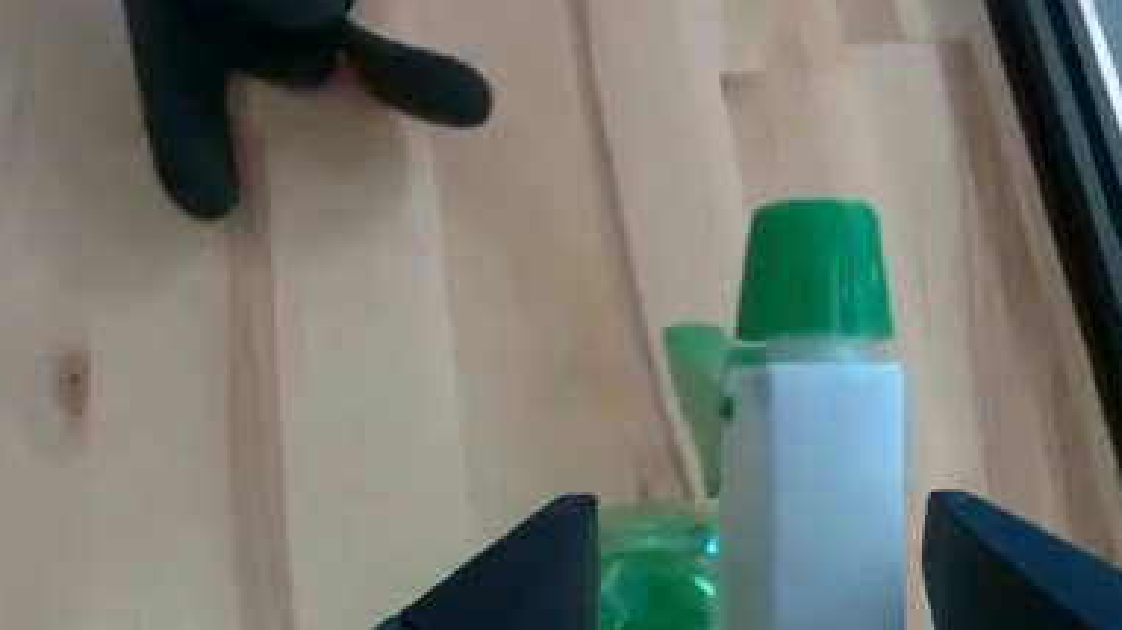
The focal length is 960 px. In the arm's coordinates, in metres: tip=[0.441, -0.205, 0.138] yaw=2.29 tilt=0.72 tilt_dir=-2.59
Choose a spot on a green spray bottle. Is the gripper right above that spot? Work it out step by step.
Green spray bottle: pixel (767, 590)
Where the gripper would land: (784, 540)
Offset right in the image ≈ -0.003 m
Offset up in the image ≈ -0.007 m
Image right, in the arm's axes = (cos(yaw), sin(yaw)) = (cos(2.29), sin(2.29)) = (-0.659, 0.752)
Image up, in the arm's axes = (-sin(yaw), cos(yaw)) = (-0.752, -0.659)
Move = offset right × image right + offset up × image up = -0.003 × (-0.659, 0.752) + (-0.007) × (-0.752, -0.659) = (0.007, 0.002) m
Goal = tip + move = (0.441, -0.205) + (0.007, 0.002) = (0.448, -0.203) m
Distance to move = √(0.007² + 0.002²) = 0.007 m
Lined up (within 0.02 m)? 0.007 < 0.02, so yes
